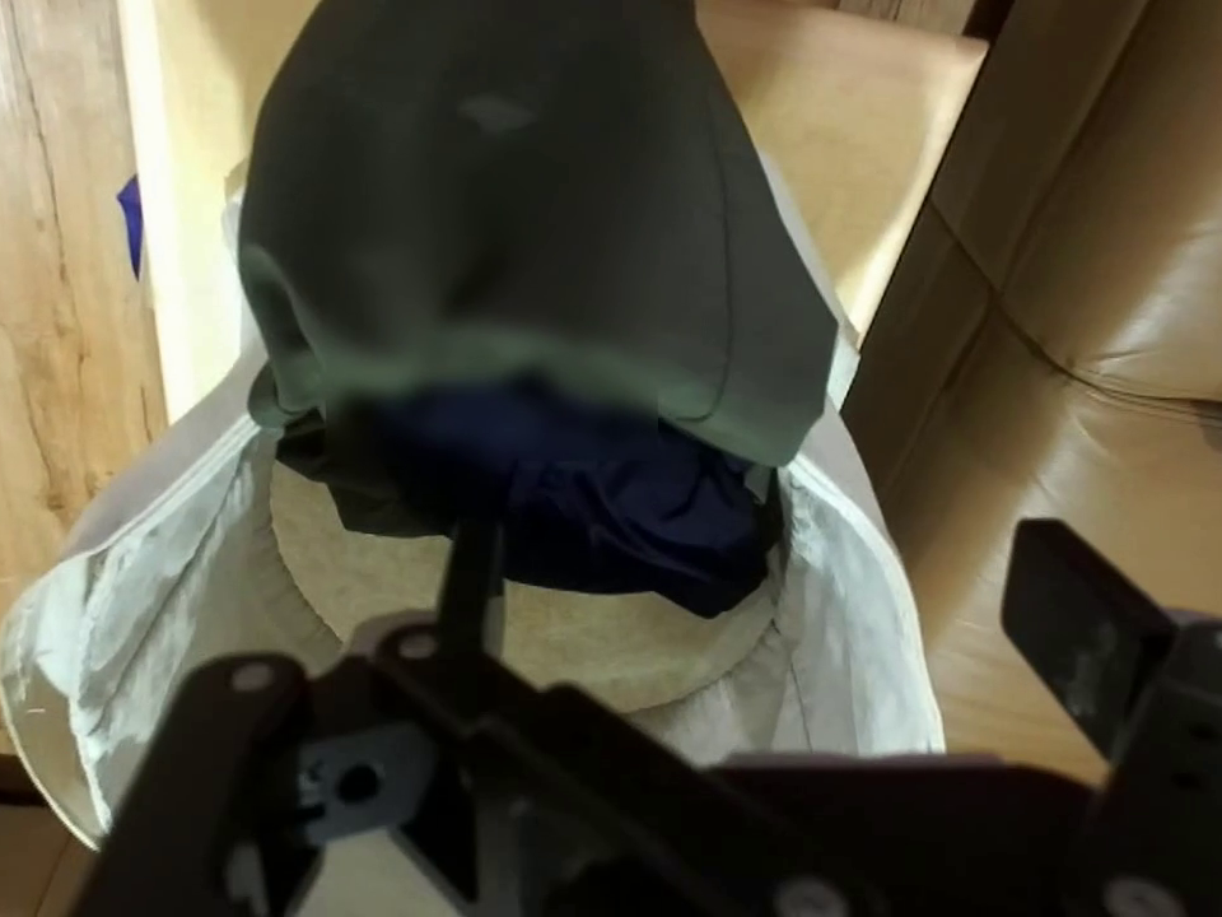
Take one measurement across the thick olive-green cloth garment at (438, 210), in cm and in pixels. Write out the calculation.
Physical size: about 14.4 cm
Edges: (245, 195), (791, 238)
Size in the image = sqrt((791 - 245)^2 + (238 - 195)^2) = 548 px
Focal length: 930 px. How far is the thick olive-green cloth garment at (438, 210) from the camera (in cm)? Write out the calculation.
Distance = focal length * physical size / size in the image = 930 * 14.4 / 548 = 24.4 cm
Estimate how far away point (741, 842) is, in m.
0.075
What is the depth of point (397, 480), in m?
0.613
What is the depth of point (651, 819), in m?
0.080
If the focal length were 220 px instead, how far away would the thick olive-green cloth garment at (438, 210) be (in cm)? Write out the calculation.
Distance = focal length * physical size / size in the image = 220 * 14.4 / 548 = 5.8 cm
